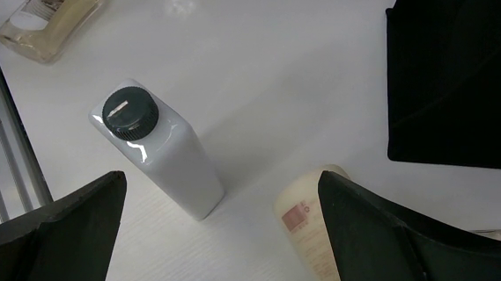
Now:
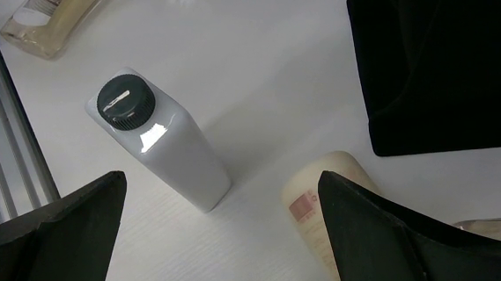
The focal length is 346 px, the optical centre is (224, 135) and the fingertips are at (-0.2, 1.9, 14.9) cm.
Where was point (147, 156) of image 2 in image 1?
[148, 166]
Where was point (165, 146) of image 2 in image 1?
[166, 156]
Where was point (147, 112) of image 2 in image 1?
[151, 124]
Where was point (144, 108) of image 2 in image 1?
[149, 120]
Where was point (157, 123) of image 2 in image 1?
[159, 134]
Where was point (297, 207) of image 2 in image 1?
[289, 217]
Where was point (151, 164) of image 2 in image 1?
[151, 174]
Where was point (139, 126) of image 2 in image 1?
[143, 137]
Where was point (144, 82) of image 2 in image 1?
[149, 94]
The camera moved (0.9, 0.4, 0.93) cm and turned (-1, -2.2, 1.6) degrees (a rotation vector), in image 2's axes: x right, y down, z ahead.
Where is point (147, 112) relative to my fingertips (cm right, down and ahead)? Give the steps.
Same point in image 1: (151, 124)
Lens distortion: small
Without the rotation = (151, 124) rotated by (1, 2.2, -1.6) degrees = (164, 120)
Disparity in x = 164 - 147 = 17 px
Pixels from centre = 164 - 224 = -60 px
Depth = (focal length · move right - pixels from centre · move ahead) / disparity = (346 · 0.9 - (-60) · 0.93) / 17 = (311.4 - (-55.8)) / 17 = 367.2 / 17 = 21.6 cm
Right of the camera = (x - centre x) · depth / focal length = (147 - 224) · 21.6 / 346 = -4.8 cm
Down from the camera = (y - centre y) · depth / focal length = (112 - 135) · 21.6 / 346 = -1.4 cm
Offset = (right, down, depth) - fingertips = (-4.8, -1.4, 21.6) - (-0.2, 1.9, 14.9) = (-4.6, -3.3, 6.7) cm
Is that point where the fingertips would close? no
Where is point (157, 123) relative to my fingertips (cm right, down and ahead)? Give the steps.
Same point in image 1: (159, 134)
Lens distortion: small
Without the rotation = (159, 134) rotated by (1, 2.2, -1.6) degrees = (173, 130)
Disparity in x = 173 - 157 = 16 px
Pixels from centre = 173 - 224 = -51 px
Depth = (focal length · move right - pixels from centre · move ahead) / disparity = (346 · 0.9 - (-51) · 0.93) / 16 = (311.4 - (-47.43)) / 16 = 358.83 / 16 = 22.4 cm
Right of the camera = (x - centre x) · depth / focal length = (157 - 224) · 22.4 / 346 = -4.3 cm
Down from the camera = (y - centre y) · depth / focal length = (123 - 135) · 22.4 / 346 = -0.8 cm
Offset = (right, down, depth) - fingertips = (-4.3, -0.8, 22.4) - (-0.2, 1.9, 14.9) = (-4.1, -2.7, 7.5) cm
Is that point where the fingertips would close? no
